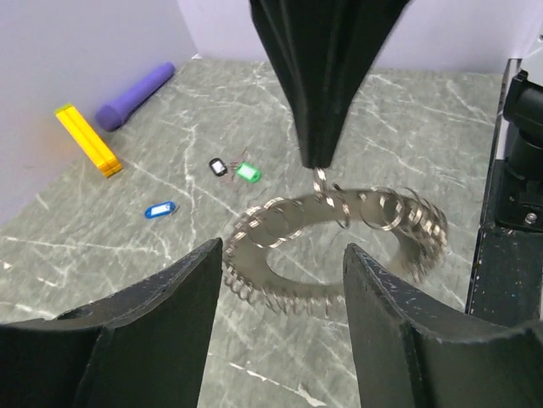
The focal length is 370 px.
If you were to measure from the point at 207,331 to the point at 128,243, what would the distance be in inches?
17.86

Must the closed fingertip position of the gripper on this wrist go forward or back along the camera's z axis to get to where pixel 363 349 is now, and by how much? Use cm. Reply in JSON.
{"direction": "back", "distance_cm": 4.8}

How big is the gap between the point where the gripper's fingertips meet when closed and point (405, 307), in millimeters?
73

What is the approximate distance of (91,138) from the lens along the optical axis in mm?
645

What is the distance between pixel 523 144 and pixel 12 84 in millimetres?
751

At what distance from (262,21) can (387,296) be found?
0.125 meters

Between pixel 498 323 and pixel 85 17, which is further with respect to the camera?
pixel 85 17

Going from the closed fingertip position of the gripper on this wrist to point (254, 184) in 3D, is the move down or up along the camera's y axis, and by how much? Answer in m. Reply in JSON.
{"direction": "up", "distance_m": 0.049}

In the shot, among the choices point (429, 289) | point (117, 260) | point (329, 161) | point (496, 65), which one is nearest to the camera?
point (329, 161)

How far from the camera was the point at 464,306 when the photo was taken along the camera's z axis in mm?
366

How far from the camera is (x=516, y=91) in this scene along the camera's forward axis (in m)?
0.366

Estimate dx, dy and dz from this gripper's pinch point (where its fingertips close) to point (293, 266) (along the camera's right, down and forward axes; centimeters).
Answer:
(2.3, 5.8, 30.0)

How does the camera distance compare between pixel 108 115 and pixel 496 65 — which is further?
pixel 108 115

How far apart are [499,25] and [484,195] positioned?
0.337 metres

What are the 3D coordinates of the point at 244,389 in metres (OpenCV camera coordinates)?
(-0.026, 0.186, 0.367)

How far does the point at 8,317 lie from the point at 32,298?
0.033 m

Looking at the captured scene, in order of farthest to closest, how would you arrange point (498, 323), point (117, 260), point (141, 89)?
point (141, 89) > point (117, 260) > point (498, 323)

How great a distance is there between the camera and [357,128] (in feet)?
1.959

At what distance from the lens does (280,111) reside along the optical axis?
680 millimetres

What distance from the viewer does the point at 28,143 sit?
0.653 metres

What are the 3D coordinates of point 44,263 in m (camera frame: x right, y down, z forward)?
(-0.331, 0.086, 0.556)

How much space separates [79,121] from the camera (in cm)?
64.9

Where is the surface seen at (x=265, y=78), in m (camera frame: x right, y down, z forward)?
(-0.010, -0.263, 0.775)

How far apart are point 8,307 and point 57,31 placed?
0.460 metres

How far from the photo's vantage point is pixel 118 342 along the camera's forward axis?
0.065 metres

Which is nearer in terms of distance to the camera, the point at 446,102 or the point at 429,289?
the point at 429,289

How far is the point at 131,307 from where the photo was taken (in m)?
0.084
